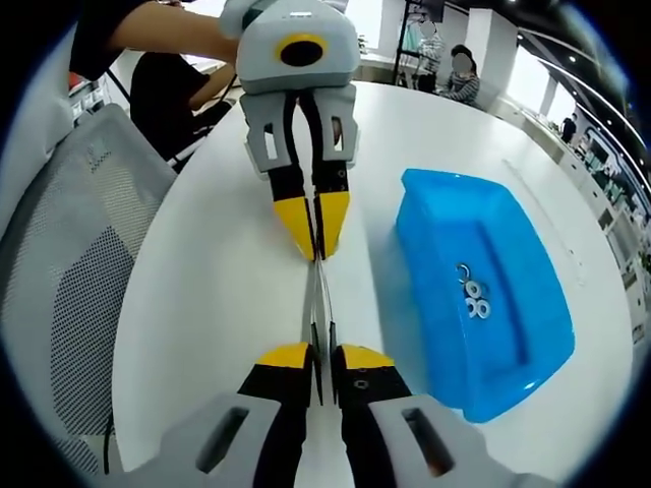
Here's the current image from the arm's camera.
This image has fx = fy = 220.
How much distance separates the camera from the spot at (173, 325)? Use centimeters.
About 12.1 cm.
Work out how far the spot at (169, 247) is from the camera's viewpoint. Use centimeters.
About 16.0 cm.
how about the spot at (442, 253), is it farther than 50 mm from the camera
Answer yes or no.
Yes.
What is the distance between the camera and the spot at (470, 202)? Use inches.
About 6.4 in.
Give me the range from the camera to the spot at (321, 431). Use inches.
About 3.6 in.
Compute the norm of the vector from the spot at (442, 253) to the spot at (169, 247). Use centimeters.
About 21.6 cm.
